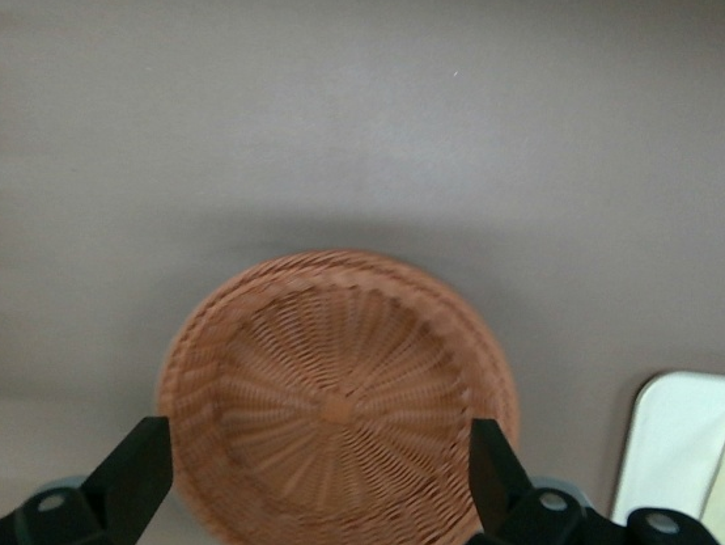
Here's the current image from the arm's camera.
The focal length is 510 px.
<question>distance camera the empty basket at x=331, y=374
[cm]</question>
<answer>It's 44.3 centimeters away.</answer>
<question>Could you check which is nearer to the camera, the tray at x=673, y=453 or the surface at x=149, y=448?</question>
<answer>The surface at x=149, y=448 is closer.</answer>
<question>Tell me the distance from the camera to the surface at x=131, y=366. [cm]</question>
<answer>Roughly 46.6 centimeters from the viewpoint.</answer>
<question>At what distance from the camera does the surface at x=628, y=337 appear, in cm?</question>
<answer>Roughly 44.7 centimeters.</answer>
<question>Estimate the true distance between the tray at x=673, y=453 and the empty basket at x=331, y=374. [cm]</question>
<answer>I get 32.1 centimeters.</answer>
<question>the depth at the surface at x=622, y=207, in cm?</question>
<answer>It's roughly 42.7 centimeters from the lens.</answer>
<question>What is the direct line distance between the surface at x=723, y=464 and the surface at x=622, y=207, in cm?</question>
<answer>approx 25.8 centimeters</answer>
